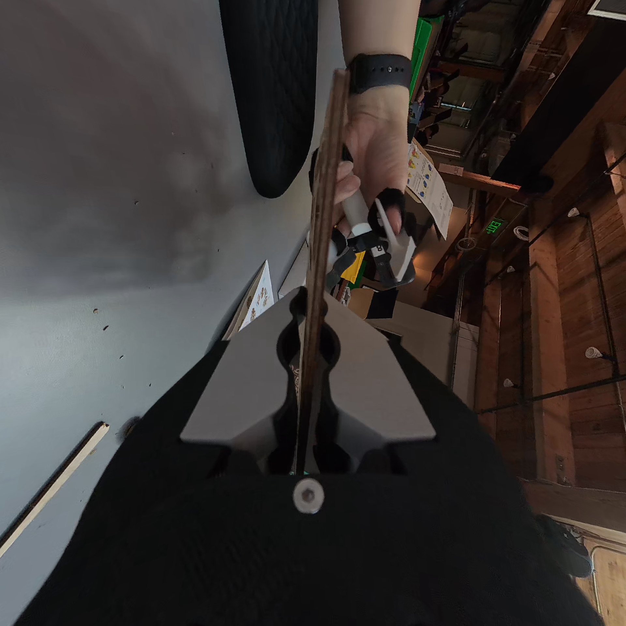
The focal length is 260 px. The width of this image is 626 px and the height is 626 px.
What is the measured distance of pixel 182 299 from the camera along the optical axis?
0.673 feet

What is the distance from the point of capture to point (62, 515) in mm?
162

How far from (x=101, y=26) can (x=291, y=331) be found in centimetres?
14.3

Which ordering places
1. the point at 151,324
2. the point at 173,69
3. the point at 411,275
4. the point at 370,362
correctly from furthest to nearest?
the point at 411,275, the point at 151,324, the point at 173,69, the point at 370,362

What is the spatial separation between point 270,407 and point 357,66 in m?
0.31

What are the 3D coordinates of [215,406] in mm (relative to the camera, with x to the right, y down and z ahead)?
(-27, 26, 72)

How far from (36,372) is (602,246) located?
493.3 centimetres

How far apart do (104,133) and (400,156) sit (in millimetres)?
235

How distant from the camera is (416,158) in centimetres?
119.5

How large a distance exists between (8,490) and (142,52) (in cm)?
21.8

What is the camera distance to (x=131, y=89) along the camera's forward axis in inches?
4.81

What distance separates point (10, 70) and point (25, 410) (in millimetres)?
135

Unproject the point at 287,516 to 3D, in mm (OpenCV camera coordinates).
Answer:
(-5, 37, 47)

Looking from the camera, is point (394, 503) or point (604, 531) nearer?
point (394, 503)

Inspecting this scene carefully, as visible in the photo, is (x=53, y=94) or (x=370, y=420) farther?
(x=53, y=94)

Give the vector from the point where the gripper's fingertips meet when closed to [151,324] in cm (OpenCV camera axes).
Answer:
(-11.1, 2.1, 3.0)

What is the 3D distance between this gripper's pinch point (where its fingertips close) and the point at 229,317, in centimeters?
17.0

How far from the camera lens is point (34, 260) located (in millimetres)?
108

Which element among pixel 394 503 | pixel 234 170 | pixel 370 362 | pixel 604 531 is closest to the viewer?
pixel 394 503

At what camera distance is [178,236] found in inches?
7.09

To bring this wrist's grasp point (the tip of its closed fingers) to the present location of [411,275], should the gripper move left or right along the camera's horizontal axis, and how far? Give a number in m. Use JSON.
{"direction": "right", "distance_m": 0.133}

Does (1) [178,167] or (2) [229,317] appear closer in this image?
(1) [178,167]

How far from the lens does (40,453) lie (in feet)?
0.45

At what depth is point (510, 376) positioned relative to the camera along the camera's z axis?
4.13 metres

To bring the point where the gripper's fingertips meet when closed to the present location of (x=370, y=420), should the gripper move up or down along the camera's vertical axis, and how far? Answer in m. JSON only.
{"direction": "down", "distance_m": 0.041}

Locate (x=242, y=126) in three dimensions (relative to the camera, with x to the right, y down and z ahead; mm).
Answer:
(-55, -146, 205)

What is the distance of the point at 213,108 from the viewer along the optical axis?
0.17 m
